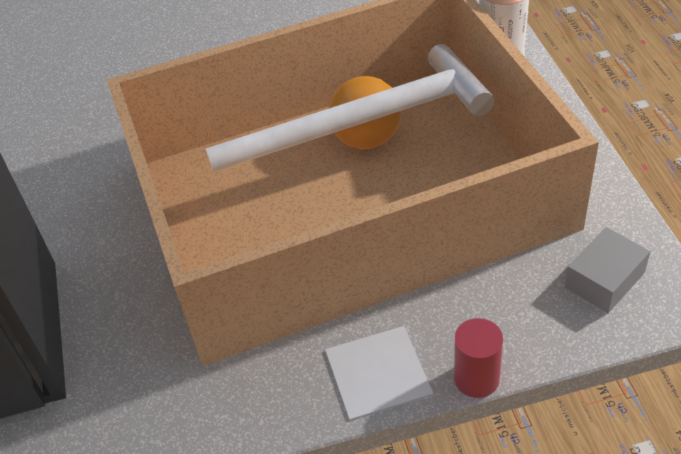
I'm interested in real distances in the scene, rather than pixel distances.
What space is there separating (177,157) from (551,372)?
481 millimetres

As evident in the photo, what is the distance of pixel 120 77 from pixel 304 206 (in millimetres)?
234

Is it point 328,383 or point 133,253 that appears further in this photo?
point 133,253

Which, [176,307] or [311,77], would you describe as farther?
[311,77]

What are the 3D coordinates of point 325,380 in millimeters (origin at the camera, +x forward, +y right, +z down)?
(826, -13, 139)

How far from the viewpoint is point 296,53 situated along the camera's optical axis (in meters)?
1.003

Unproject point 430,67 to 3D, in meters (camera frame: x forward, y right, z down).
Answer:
(1.089, 0.108, -0.190)

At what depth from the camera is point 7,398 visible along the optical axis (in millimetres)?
795

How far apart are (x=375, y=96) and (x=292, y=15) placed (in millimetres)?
318

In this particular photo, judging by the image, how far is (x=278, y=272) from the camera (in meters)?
0.793

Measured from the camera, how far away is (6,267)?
29.27 inches

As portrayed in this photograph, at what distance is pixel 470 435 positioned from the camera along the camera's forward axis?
1.593 meters

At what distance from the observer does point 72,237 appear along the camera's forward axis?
38.22 inches

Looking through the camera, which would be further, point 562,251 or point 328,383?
point 562,251

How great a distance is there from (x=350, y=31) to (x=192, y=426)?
46.4 cm

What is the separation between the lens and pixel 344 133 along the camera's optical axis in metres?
0.978

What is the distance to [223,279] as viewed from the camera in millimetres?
774

